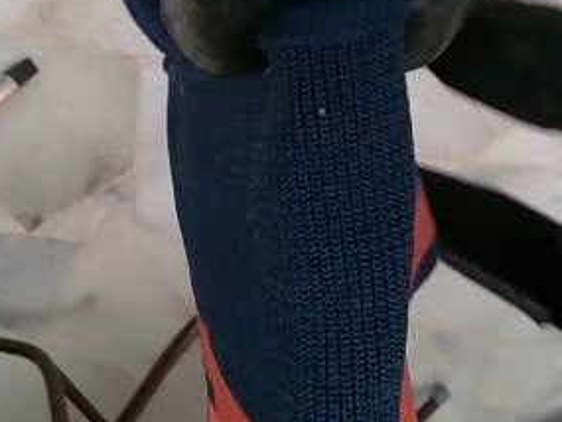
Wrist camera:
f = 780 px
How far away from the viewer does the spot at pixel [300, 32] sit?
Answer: ~0.066 metres.
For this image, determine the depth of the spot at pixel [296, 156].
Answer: ~0.068 metres.
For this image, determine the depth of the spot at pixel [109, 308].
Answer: ~1.119 metres.
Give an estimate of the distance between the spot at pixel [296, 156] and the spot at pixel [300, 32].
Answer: ~0.011 metres.
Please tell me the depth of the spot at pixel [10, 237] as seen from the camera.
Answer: ~1.046 metres.
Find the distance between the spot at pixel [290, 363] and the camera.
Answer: ~0.076 metres.
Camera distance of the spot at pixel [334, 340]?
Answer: ~0.072 metres.
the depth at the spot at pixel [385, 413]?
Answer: ~0.077 metres.
